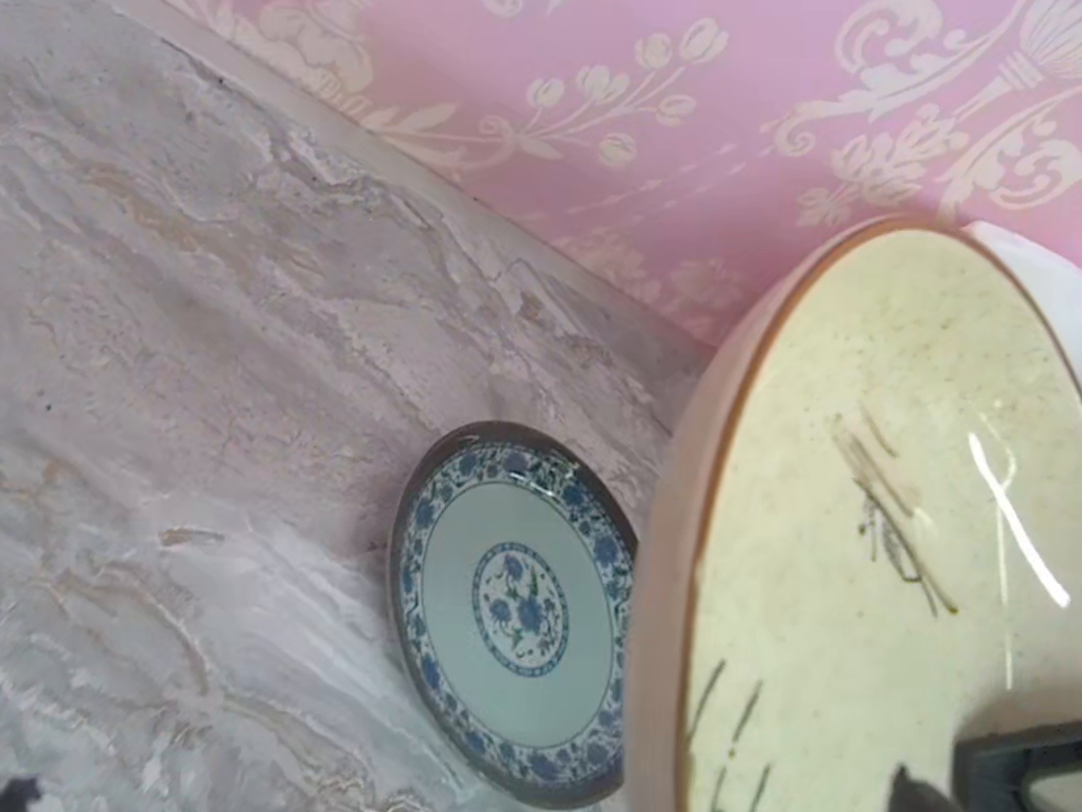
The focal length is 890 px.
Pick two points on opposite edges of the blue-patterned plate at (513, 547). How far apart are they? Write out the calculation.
Physical size ≈ 14.3 cm
Edge pixels: (497, 783), (520, 427)
Size in the image = sqrt((520 - 497)^2 + (783 - 427)^2) = 357 px
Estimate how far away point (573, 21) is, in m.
0.44
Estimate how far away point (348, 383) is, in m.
0.39
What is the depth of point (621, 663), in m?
0.41
